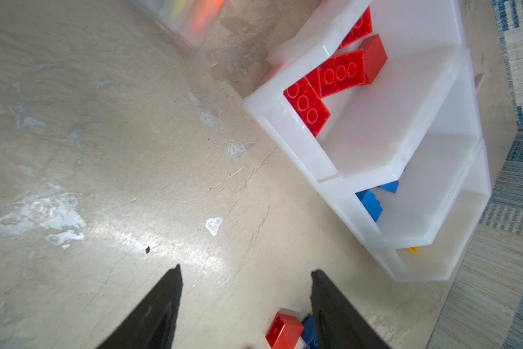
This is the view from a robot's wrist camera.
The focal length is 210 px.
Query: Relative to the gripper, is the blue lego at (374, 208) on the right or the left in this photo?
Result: right
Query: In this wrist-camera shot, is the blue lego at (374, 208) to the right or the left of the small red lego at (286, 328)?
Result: right
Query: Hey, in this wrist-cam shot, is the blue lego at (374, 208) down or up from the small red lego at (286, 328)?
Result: up
